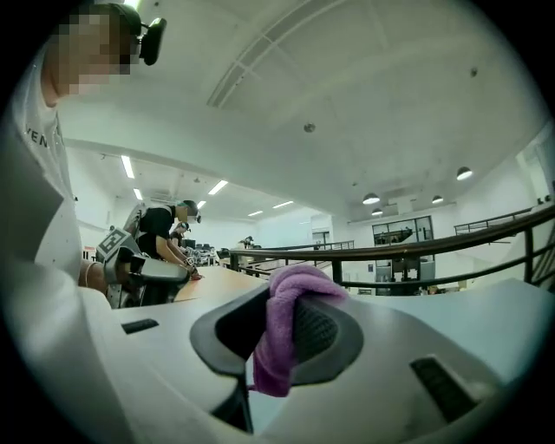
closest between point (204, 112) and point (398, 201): Point (204, 112)
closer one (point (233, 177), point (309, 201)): Point (233, 177)
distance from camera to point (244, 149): 6.6 ft
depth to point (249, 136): 6.8 ft
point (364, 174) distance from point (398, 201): 7.9 ft
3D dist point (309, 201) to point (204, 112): 9.3 ft
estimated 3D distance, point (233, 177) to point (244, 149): 1.9 ft
